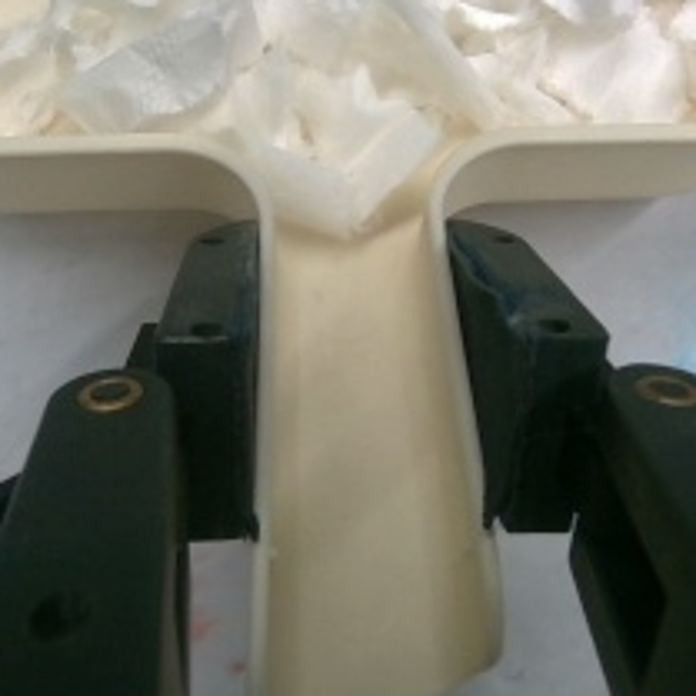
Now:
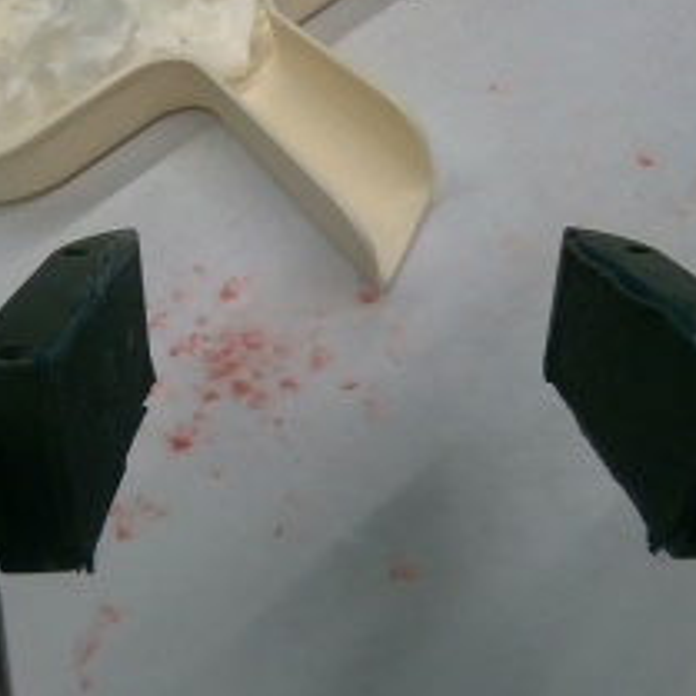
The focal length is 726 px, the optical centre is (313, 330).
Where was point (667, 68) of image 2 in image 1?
[627, 232]
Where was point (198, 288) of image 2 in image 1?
hidden
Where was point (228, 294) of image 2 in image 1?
hidden
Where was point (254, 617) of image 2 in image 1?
out of view
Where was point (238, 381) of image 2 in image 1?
hidden
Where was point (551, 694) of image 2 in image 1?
out of view
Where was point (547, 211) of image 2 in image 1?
hidden
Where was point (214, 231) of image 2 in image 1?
hidden
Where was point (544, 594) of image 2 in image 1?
out of view
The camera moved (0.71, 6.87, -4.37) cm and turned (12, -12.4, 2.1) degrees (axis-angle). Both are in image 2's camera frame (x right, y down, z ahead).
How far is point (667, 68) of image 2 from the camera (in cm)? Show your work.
Same point in image 1: (627, 232)
Lens distortion: small
With the camera's turn undone = (627, 232) rotated by (-12, 12.4, -2.1) degrees = (831, 367)
Disparity in y = 367 - 68 = 299 px
Pixels from centre = 367 - 330 = 37 px
Depth = (focal length * move down - pixels from centre * move ahead) / disparity = (726 * 6.87 - 37 * (-4.37)) / 299 = (4987.62 - (-161.69)) / 299 = 5149.31 / 299 = 17.2 cm
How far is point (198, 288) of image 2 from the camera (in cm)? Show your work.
Same point in image 1: hidden, so can't triangulate
Estimated depth ≈ 17.0 cm
